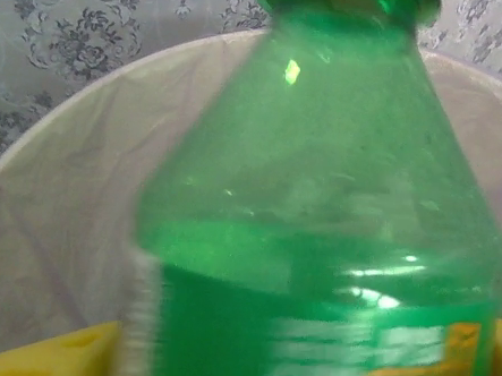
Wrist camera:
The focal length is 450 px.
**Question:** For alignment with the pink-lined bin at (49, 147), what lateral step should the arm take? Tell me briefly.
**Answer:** 8 cm to the left, approximately.

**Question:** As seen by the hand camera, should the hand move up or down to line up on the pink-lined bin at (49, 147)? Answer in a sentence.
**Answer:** It's up.

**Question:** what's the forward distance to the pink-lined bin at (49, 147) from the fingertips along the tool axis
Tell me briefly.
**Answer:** About 6 cm.

